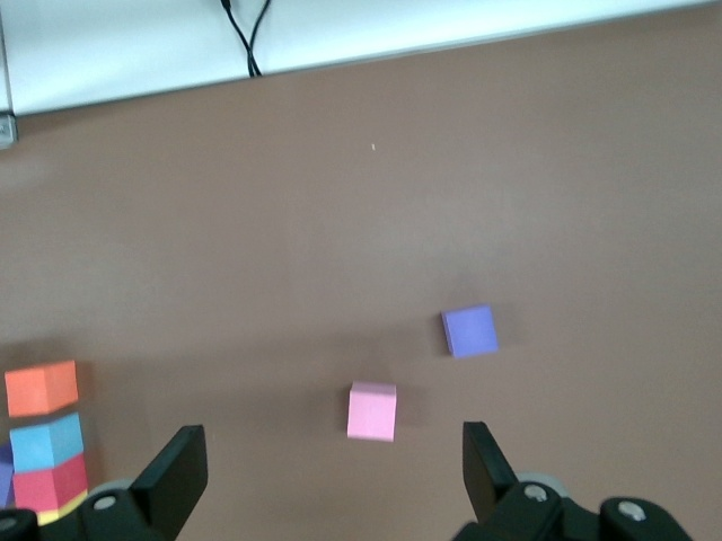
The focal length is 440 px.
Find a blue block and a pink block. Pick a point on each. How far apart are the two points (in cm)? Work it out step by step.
Blue block: at (469, 329), depth ≈ 57.9 cm
Pink block: at (372, 405), depth ≈ 59.1 cm
Gap across the image ≈ 16.5 cm
Depth gap = 59.1 - 57.9 = 1.2 cm
Straight-line distance = sqrt(gap across the image^2 + depth gap^2) = sqrt(16.5^2 + 1.2^2) = 16.5 cm
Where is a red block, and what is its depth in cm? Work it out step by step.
Pixel: (49, 489)
Edges: (46, 469), (58, 507)
Apparent span = sqrt((58 - 46)^2 + (507 - 469)^2) = 40 px
Real span ≈ 5.7 cm
Distance from the camera = focal length * real span / apparent span = 440 * 5.7 / 40 = 62.7 cm
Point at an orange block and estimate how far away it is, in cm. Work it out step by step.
Pixel: (41, 389)
Edges: (38, 366), (46, 413)
Apparent span = sqrt((46 - 38)^2 + (413 - 366)^2) = 48 px
Real span ≈ 6.7 cm
Distance from the camera = focal length * real span / apparent span = 440 * 6.7 / 48 = 61.4 cm
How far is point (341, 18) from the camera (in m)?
0.653
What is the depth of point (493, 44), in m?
0.642
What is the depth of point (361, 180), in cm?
65.1
